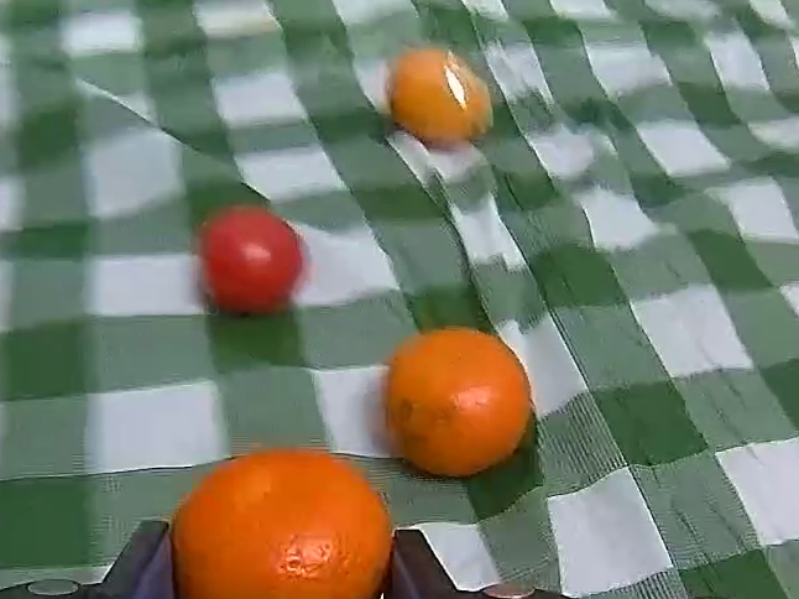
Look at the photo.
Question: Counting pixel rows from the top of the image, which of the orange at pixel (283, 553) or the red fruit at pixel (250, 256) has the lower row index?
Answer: the red fruit

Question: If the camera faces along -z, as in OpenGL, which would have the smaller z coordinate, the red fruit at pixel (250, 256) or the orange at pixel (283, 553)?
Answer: the red fruit

